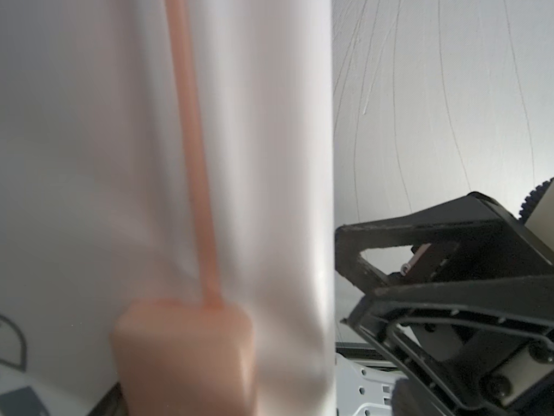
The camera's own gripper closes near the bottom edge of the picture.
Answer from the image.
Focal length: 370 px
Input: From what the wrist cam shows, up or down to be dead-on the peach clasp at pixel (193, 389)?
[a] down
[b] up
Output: b
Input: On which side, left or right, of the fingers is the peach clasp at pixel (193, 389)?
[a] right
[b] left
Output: b
